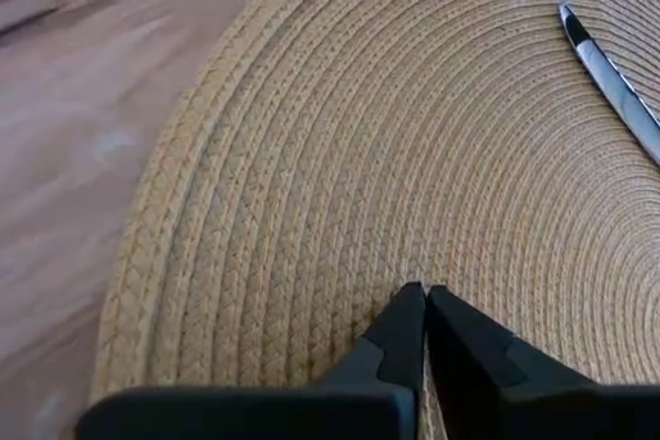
1. Which horizontal and vertical shift centers the end effector on the silver blade at column 645, row 122? I need it in centimeters.
Right by 9.4 cm and up by 4.1 cm.
2. Ignoring left-right and up-down, how far ahead of the fingers along the gripper's axis is the silver blade at column 645, row 122? I need it in centimeters.
7.9 cm.
